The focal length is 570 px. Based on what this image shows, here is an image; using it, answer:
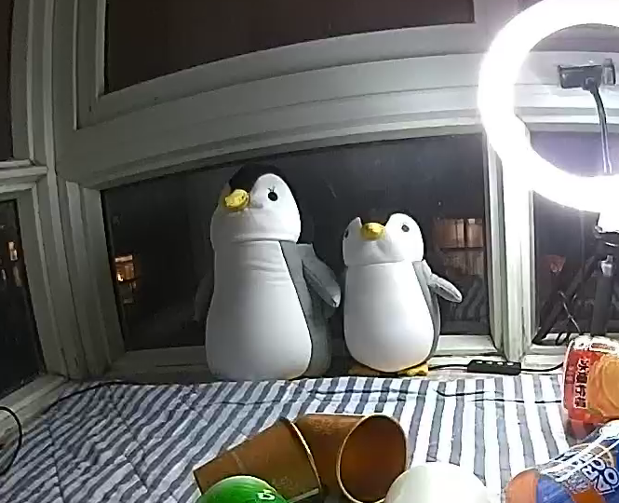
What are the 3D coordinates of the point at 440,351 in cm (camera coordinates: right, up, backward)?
(18.4, -14.0, -78.4)

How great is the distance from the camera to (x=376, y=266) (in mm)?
728

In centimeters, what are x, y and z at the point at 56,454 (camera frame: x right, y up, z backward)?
(-32.1, -21.7, -62.5)

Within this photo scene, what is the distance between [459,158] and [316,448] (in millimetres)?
501

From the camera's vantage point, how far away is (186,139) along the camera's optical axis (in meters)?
0.855

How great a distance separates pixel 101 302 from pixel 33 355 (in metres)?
0.157

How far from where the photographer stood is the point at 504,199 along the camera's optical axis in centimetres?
73.0

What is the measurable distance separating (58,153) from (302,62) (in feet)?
1.502

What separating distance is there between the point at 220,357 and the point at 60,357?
374 millimetres

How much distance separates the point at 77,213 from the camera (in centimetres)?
95.8

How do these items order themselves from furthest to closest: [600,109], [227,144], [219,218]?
1. [227,144]
2. [219,218]
3. [600,109]

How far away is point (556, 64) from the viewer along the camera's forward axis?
0.657 metres

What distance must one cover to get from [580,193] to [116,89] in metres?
0.737

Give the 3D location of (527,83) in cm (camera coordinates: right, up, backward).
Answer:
(25.7, 22.5, -67.5)

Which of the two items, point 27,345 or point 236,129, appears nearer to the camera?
point 236,129

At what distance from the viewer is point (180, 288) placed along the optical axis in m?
0.970

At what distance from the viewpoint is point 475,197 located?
784 mm

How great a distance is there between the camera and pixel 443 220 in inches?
31.63

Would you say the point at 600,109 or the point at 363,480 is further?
the point at 600,109

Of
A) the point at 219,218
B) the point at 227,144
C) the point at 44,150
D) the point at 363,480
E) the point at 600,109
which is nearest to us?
the point at 363,480

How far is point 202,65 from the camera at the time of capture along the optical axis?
83.8 cm

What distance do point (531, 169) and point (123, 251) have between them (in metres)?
0.693

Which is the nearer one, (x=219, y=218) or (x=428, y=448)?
(x=428, y=448)
